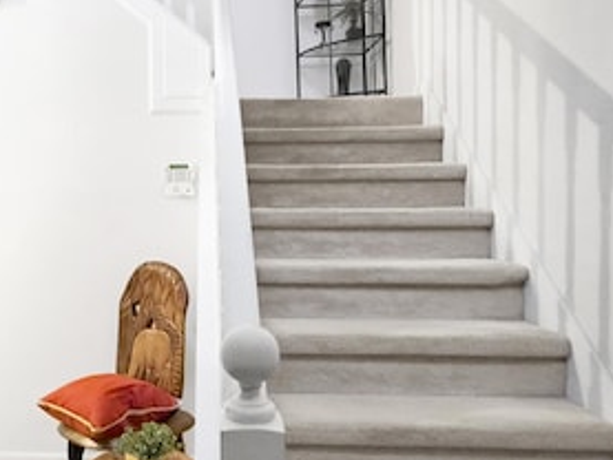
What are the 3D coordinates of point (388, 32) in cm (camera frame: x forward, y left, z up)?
(438, -48, 125)

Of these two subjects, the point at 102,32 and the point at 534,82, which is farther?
the point at 102,32

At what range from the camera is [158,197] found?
343 cm

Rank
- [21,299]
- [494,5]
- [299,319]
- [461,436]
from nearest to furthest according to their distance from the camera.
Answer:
1. [461,436]
2. [299,319]
3. [494,5]
4. [21,299]

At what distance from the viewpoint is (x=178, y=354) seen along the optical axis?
3154mm

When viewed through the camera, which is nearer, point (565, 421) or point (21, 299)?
point (565, 421)

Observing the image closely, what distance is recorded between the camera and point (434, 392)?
2.02 metres

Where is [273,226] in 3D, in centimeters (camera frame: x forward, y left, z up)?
(243, 13, 1)

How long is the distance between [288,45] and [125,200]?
232 cm

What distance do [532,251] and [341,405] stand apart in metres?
0.87

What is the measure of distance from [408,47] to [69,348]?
2.43 meters

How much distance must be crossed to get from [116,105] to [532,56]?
1982mm

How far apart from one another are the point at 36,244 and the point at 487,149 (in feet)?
7.19

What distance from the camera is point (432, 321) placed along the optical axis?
7.35ft

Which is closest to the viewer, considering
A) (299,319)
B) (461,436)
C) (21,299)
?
(461,436)

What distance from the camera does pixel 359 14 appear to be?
4760 millimetres

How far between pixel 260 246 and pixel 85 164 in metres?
1.42

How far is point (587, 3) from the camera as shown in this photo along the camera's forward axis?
2040mm

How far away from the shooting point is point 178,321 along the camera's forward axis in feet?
10.5

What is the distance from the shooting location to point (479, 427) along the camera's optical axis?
5.86ft

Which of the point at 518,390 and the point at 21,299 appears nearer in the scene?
the point at 518,390

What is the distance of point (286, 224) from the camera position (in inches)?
96.5

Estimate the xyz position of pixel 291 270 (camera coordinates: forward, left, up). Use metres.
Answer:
(2.19, 0.06, -0.13)
